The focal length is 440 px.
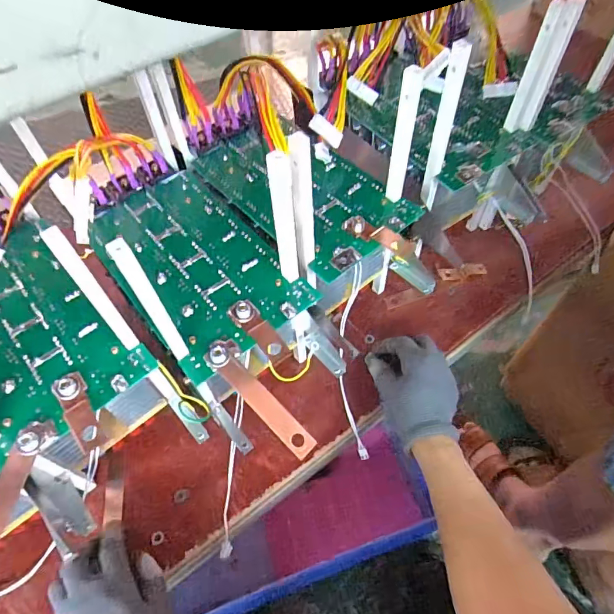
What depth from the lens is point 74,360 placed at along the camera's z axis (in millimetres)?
359

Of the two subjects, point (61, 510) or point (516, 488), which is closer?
point (61, 510)

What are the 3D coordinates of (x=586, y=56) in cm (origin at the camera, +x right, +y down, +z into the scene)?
(33.6, -30.1, 52.9)

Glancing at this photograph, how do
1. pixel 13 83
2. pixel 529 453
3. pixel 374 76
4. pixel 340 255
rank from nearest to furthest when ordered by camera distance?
pixel 13 83 → pixel 340 255 → pixel 374 76 → pixel 529 453

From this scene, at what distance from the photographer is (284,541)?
81.3 centimetres

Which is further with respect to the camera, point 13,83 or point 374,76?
point 374,76

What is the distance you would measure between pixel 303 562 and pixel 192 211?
66.7 centimetres

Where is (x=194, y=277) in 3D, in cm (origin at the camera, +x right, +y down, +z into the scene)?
(-10.4, -2.7, 40.4)

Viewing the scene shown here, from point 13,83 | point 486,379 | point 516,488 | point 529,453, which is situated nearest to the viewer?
point 13,83

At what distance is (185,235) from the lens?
43.2 centimetres

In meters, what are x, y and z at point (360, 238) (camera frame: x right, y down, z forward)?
(0.051, -0.065, 0.418)

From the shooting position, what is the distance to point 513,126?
502 millimetres

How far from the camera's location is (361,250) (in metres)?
0.41

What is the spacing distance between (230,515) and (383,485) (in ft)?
1.40

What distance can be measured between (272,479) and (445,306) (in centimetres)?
31.2

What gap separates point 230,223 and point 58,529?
30.8 cm

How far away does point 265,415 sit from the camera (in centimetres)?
34.3

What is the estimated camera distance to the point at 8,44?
0.278 ft

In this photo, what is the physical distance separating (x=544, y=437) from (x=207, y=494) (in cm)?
70.0

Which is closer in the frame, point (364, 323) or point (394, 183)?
point (394, 183)

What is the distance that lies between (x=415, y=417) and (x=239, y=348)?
19.3 centimetres

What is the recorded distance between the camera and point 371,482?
2.641ft

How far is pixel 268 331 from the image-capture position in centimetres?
35.8
